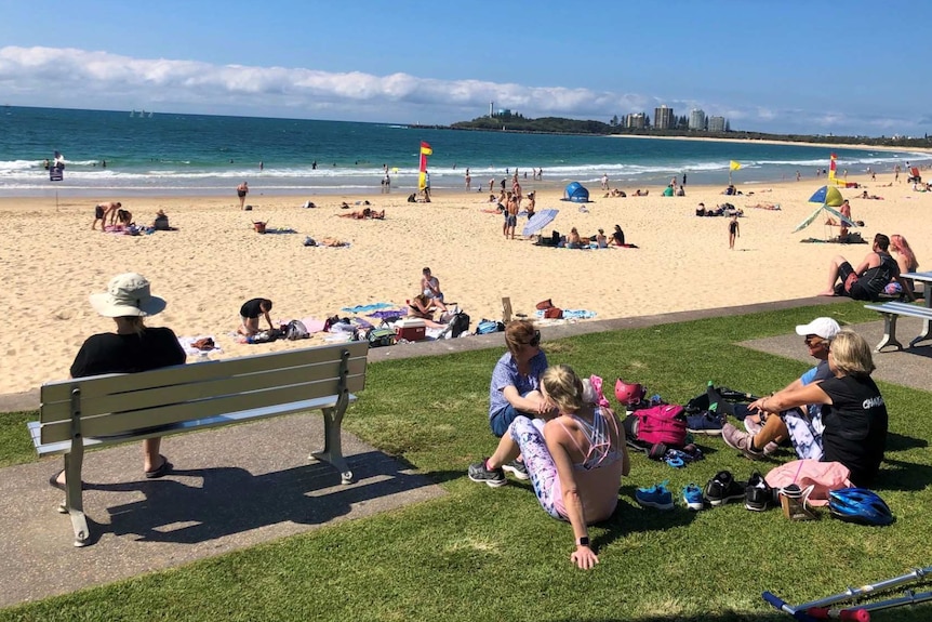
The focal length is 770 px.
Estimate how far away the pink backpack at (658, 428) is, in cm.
513.3
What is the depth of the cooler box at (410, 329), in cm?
929.7
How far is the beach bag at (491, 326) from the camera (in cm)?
955.5
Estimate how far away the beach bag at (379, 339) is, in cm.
896.9
